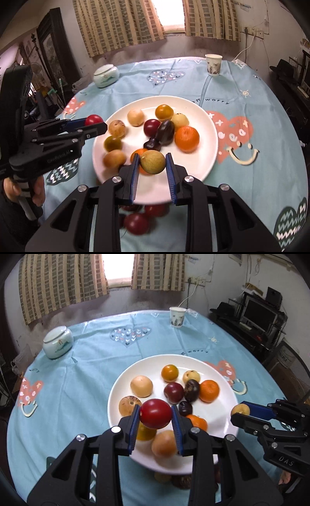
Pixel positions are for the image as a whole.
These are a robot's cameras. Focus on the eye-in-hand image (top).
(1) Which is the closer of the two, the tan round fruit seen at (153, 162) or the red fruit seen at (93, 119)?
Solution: The tan round fruit.
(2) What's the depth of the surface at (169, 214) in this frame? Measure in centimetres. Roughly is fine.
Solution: 15 cm.
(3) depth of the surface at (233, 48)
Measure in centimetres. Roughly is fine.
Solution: 71 cm.
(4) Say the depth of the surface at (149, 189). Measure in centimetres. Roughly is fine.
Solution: 18 cm.
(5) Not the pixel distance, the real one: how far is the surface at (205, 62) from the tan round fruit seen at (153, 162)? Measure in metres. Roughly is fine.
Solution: 0.59 m.
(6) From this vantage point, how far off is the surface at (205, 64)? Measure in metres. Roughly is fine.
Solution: 0.48 m.
